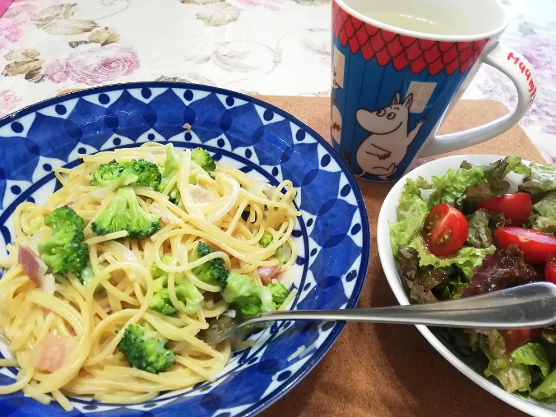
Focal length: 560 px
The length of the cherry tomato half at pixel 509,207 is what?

around 30 mm

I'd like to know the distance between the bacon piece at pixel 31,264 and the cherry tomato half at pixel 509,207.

around 248 mm

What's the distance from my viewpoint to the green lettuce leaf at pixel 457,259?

around 281 mm

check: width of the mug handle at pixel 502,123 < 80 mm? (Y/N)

Y

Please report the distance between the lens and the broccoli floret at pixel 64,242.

around 279 mm

